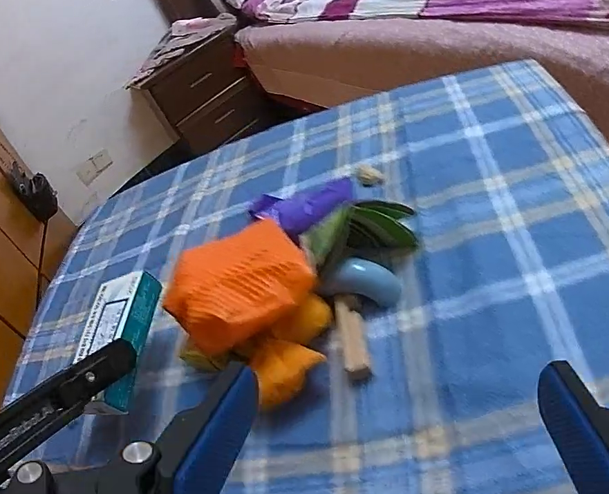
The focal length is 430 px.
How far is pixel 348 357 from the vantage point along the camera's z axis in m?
0.195

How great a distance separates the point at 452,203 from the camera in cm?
24.8

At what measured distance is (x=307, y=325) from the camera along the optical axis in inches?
8.29

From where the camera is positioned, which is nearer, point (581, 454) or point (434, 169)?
point (581, 454)

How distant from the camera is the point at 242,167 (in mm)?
411

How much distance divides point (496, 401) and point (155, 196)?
0.416 m

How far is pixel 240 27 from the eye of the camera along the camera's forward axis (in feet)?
5.455

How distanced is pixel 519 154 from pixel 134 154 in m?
1.978

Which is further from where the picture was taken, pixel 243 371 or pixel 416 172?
pixel 416 172

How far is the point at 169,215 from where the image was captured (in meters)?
0.415

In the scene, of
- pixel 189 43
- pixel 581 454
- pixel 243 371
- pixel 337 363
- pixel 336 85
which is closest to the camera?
pixel 581 454

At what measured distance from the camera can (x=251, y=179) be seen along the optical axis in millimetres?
384

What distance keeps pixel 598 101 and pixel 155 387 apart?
2.240 feet

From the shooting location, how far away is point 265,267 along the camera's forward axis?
0.652 feet

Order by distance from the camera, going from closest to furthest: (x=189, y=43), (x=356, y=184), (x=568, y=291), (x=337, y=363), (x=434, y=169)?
(x=568, y=291) < (x=337, y=363) < (x=434, y=169) < (x=356, y=184) < (x=189, y=43)

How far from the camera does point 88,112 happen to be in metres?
1.734

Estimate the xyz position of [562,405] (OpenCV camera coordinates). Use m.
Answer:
(0.061, 0.039, 0.084)

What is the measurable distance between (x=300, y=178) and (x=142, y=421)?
221 mm

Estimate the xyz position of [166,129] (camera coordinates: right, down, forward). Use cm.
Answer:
(-68.7, -55.6, 193.0)

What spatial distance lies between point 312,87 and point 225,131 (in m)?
0.544

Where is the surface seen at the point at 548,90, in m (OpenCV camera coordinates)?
(0.196, -0.134, 0.292)

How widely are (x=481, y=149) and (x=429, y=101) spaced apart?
0.098 m

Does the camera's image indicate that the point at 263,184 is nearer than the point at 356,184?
No
